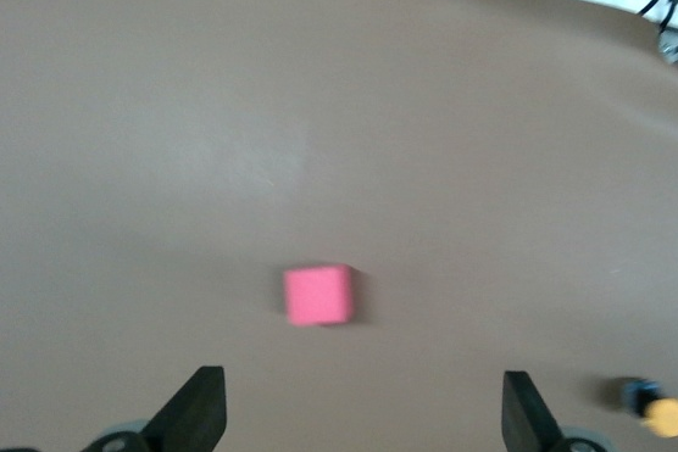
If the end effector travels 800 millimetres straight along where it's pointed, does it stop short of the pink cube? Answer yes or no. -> No.
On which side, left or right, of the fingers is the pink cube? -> Left.
